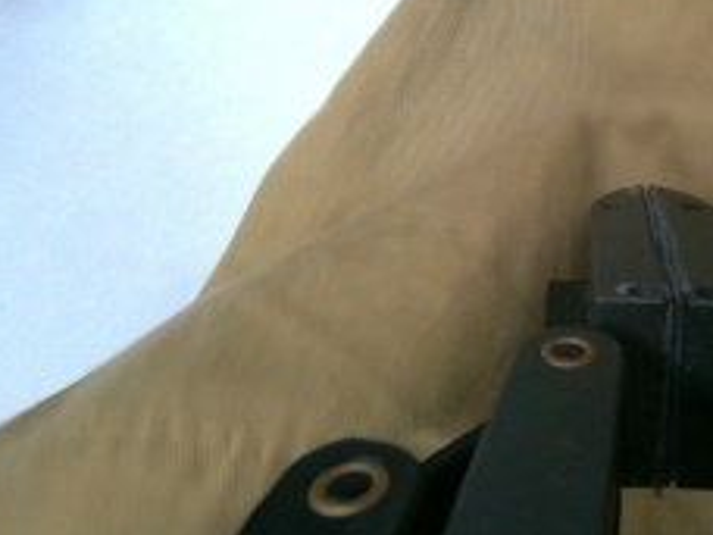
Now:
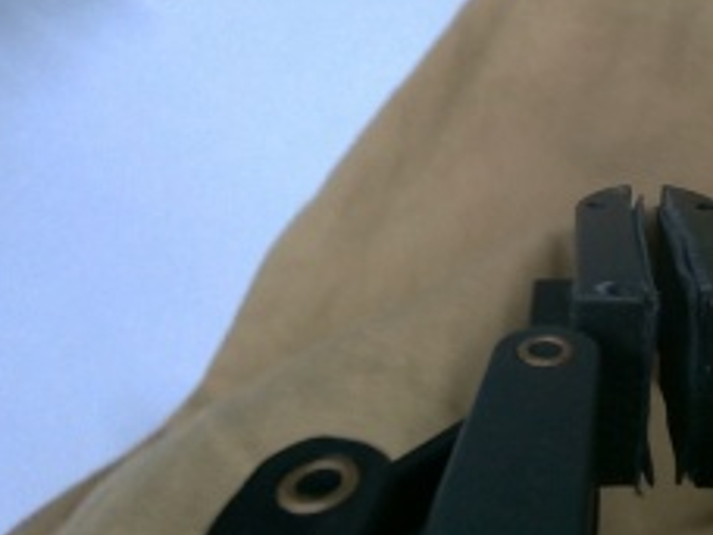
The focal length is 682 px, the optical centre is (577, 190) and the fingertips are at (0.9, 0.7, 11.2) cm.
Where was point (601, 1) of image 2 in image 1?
out of view
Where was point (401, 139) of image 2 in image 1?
[413, 48]
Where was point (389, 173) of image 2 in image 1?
[399, 84]
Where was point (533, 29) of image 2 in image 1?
out of view
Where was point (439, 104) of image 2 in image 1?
[454, 9]
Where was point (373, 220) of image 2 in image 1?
[381, 127]
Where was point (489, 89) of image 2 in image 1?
out of view
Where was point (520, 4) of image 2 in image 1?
out of view
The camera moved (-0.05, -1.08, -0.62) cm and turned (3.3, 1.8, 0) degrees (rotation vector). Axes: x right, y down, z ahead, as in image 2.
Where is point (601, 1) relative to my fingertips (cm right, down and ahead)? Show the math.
In image 1: out of view, so can't triangulate
Depth by eye ≈ 15.2 cm
Right of the camera = (x - centre x) × depth / focal length = (601 - 577) × 15.2 / 682 = 0.5 cm
Down from the camera = (y - centre y) × depth / focal length = (1 - 190) × 15.2 / 682 = -4.2 cm
Offset = (right, down, depth) - fingertips = (0.5, -4.2, 15.2) - (0.9, 0.7, 11.2) = (-0.4, -4.9, 4.0) cm
Is that point where the fingertips would close? no
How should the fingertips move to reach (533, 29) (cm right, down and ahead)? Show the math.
In image 1: out of view, so can't triangulate
Depth by eye ≈ 15.1 cm
Right of the camera = (x - centre x) × depth / focal length = (533 - 577) × 15.1 / 682 = -1.0 cm
Down from the camera = (y - centre y) × depth / focal length = (29 - 190) × 15.1 / 682 = -3.6 cm
Offset = (right, down, depth) - fingertips = (-1.0, -3.6, 15.1) - (0.9, 0.7, 11.2) = (-1.9, -4.3, 3.9) cm
Is that point where the fingertips would close? no
